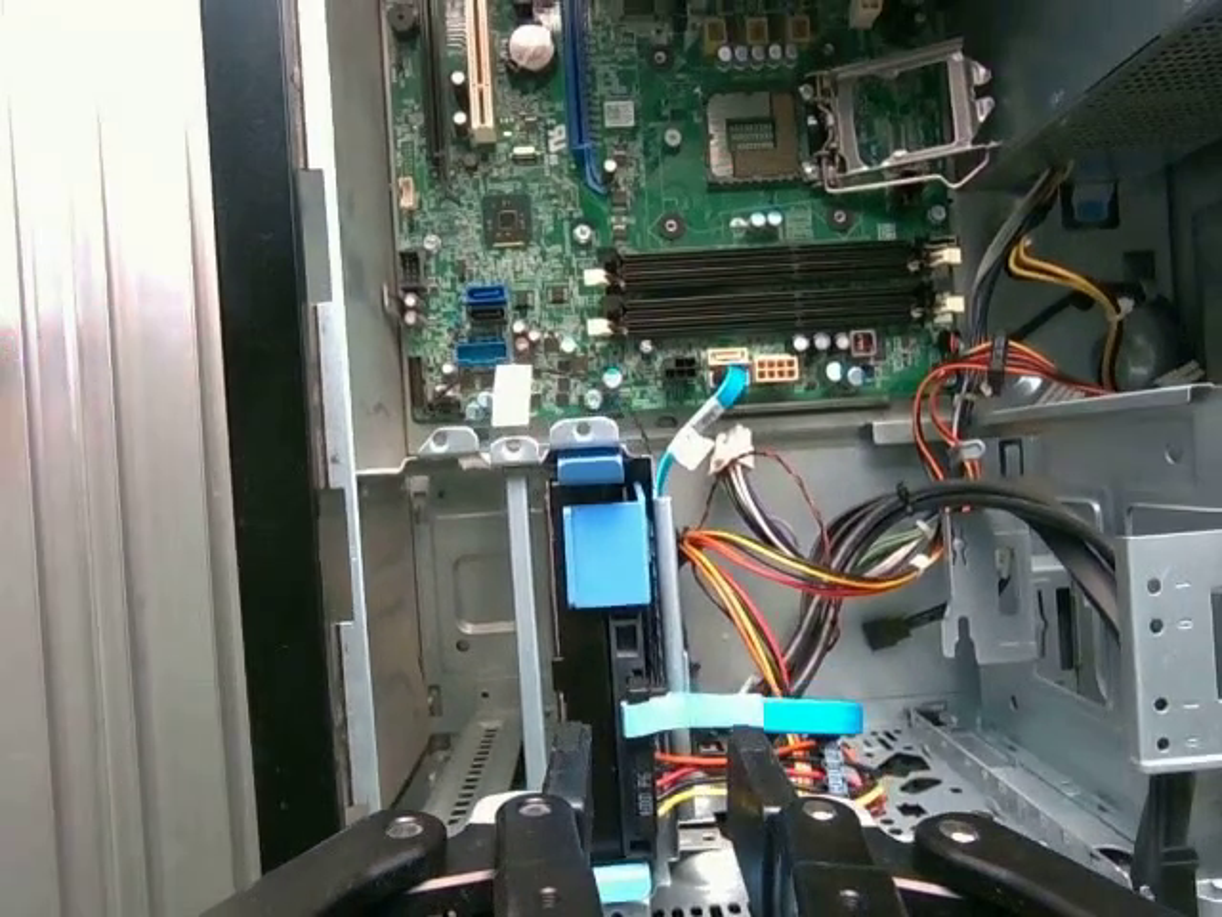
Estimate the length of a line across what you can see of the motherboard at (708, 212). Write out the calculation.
Actual size ≈ 24.3 cm
Endpoints: (398, 212), (948, 212)
Apparent size = 948 - 398 = 550 px
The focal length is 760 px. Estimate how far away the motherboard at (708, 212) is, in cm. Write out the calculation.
Distance = focal length × actual size / apparent size = 760 × 24.3 / 550 = 33.6 cm
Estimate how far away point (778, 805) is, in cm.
11.4
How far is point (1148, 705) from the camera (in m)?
0.190
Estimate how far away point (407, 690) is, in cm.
30.6
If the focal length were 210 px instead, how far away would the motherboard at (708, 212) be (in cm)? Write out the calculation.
Distance = focal length × actual size / apparent size = 210 × 24.3 / 550 = 9.3 cm
